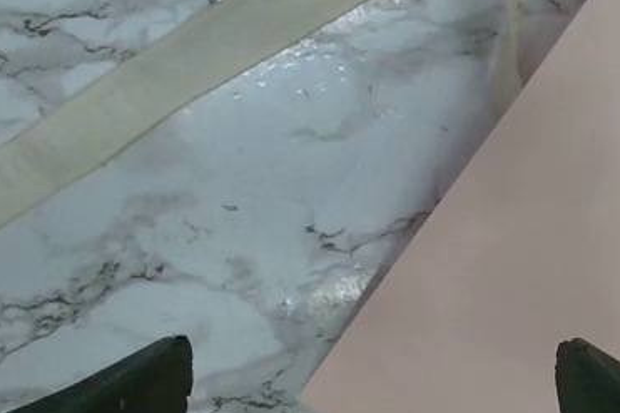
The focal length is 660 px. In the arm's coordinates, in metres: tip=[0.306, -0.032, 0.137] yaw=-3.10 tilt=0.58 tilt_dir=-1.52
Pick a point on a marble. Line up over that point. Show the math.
Marble: at (239, 229)
Spot straight below the gripper: (386, 230)
Offset right in the picture ≈ -0.059 m
Offset up in the picture ≈ 0.000 m
Picture right, in the arm's axes = (cos(yaw), sin(yaw)) = (cos(-3.10), sin(-3.10)) = (-0.999, -0.042)
Picture up, in the arm's axes = (-sin(yaw), cos(yaw)) = (0.042, -0.999)
Move = offset right × picture right + offset up × picture up = -0.059 × (-0.999, -0.042) + 0.000 × (0.042, -0.999) = (0.059, 0.002) m
New position = tip + move = (0.306, -0.032) + (0.059, 0.002) = (0.365, -0.030) m
Length of the move = √(0.059² + 0.002²) = 0.059 m
Lined up to begin with (within 0.02 m)? 0.059 ≥ 0.02, so no
